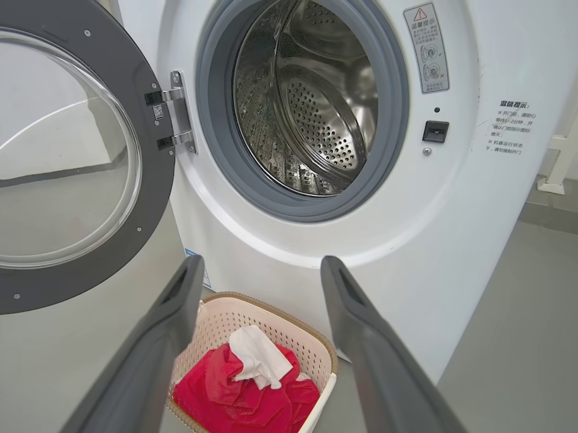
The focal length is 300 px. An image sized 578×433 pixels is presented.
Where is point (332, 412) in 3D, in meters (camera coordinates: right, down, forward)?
(0.077, 0.351, 0.513)

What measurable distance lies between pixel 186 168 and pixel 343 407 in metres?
0.540

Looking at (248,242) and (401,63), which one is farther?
(248,242)

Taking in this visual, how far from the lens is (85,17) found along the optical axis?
0.368 m

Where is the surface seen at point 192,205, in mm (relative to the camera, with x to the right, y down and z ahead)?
(-207, -23, 611)

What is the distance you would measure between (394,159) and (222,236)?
362 millimetres

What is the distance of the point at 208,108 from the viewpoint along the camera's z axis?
0.499 m

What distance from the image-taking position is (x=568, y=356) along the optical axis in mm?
615

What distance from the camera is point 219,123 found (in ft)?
1.735

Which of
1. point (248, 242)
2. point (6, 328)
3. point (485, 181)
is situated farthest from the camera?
point (6, 328)

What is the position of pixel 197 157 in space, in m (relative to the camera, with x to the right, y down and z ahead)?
(-0.178, -0.115, 0.563)

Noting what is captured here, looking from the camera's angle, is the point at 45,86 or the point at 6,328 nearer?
the point at 45,86

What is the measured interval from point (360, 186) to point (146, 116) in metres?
0.350

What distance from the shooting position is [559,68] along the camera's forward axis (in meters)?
0.262

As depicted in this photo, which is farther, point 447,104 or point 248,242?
point 248,242

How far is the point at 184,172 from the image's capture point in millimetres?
582

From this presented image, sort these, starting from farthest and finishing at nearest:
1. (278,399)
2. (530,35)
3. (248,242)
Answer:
1. (248,242)
2. (278,399)
3. (530,35)

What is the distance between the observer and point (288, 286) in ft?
1.834

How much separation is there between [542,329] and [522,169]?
57.8 centimetres

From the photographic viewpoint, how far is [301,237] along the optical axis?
20.24 inches

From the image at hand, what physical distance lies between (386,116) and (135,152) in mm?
372

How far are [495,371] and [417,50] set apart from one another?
1.968 ft

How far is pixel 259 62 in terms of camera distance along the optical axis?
0.727m
